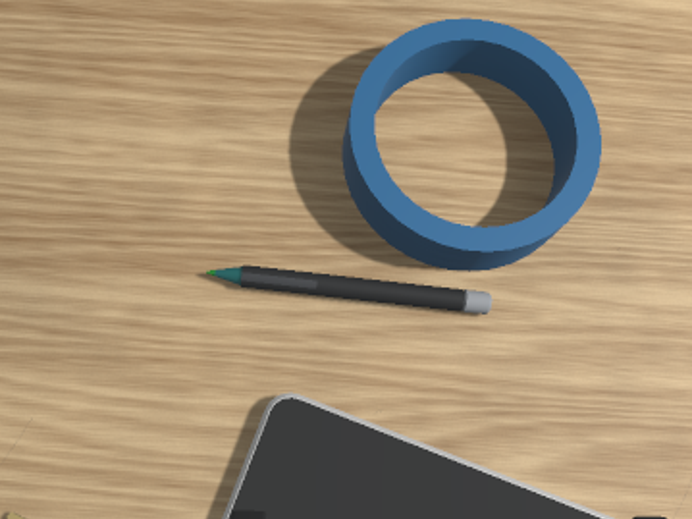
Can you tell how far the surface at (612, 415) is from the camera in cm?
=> 31.9 centimeters
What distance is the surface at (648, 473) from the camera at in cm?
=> 31.4 centimeters
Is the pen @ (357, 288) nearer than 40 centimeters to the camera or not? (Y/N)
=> Y
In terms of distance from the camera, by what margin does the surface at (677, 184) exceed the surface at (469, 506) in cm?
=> 5.8 centimeters
